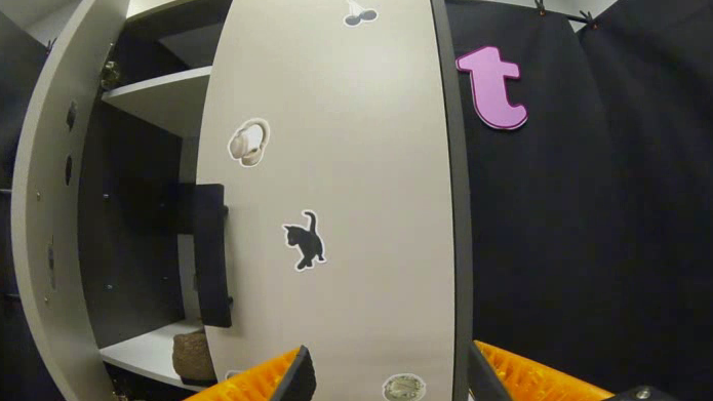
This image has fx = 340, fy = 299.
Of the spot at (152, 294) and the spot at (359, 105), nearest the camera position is the spot at (359, 105).
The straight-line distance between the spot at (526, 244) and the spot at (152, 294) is 33 in.
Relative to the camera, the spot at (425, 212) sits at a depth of 12 in.
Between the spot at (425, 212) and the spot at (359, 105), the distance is 5 in.
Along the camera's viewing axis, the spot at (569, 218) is 27 in out.
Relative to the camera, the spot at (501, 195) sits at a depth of 29 in.
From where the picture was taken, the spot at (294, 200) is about 12 in away.
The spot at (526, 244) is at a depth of 27 in.
